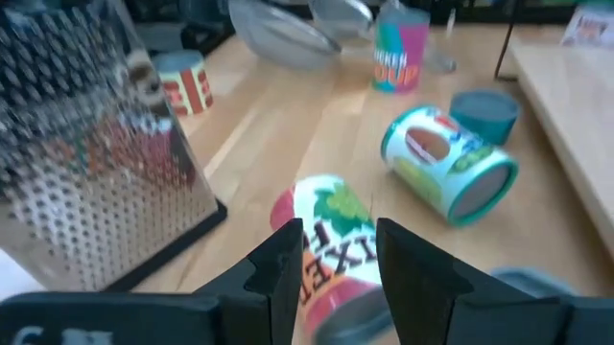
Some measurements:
Would a person facing the camera need to reach to their left to get the grater? no
To retreat from the grater, should a gripper at the image's centre head left or right in the picture? right
